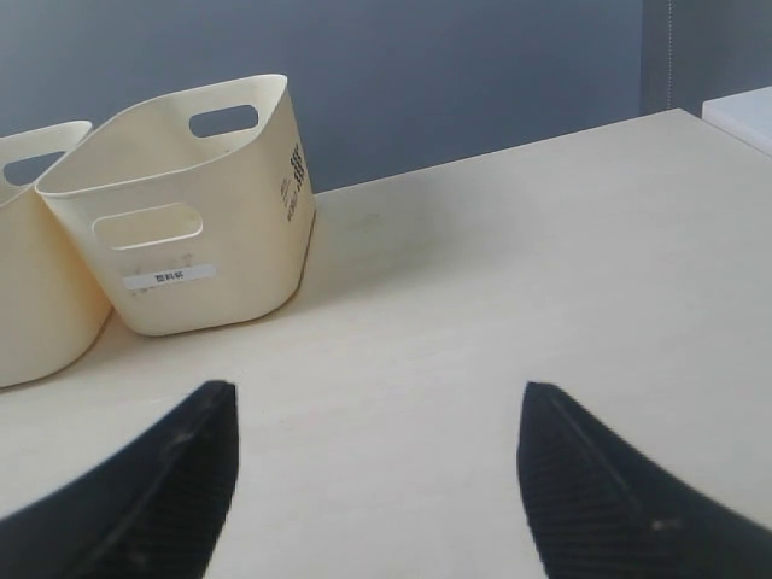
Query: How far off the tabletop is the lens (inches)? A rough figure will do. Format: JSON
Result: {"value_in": 11}
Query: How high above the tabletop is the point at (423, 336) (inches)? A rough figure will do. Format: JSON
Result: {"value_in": 0}
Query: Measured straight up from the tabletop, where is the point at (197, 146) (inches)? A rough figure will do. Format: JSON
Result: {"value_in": 3}
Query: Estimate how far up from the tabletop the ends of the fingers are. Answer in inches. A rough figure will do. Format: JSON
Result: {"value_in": 7}
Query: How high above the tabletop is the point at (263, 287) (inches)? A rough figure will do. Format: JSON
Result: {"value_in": 1}
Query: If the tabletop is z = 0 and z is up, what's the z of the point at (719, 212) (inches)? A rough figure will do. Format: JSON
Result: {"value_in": 0}
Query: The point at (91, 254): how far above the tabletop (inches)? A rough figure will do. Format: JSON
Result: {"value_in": 4}
